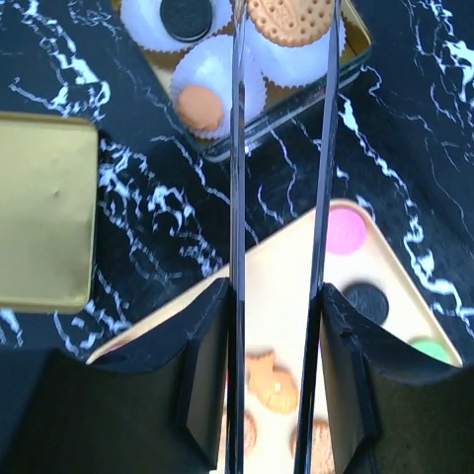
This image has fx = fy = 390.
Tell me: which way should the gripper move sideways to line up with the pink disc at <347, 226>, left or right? right
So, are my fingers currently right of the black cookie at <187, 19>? yes
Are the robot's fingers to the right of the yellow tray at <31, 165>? yes
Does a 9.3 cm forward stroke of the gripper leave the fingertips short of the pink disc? yes
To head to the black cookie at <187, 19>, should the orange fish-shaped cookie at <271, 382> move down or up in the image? up
